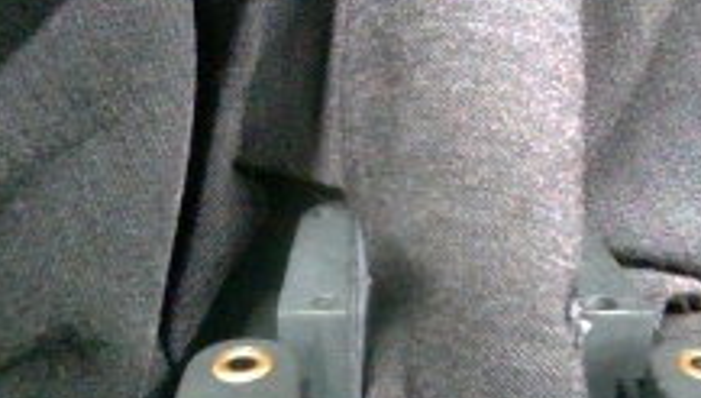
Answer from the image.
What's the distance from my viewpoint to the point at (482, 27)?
about 7.6 cm
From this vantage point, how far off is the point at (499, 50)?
about 7.6 cm
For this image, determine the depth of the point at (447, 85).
about 7.6 cm
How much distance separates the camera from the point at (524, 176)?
about 7.5 cm
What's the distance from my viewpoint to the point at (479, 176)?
about 7.5 cm
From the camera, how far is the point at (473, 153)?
about 7.5 cm
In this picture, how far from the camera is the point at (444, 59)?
about 7.6 cm
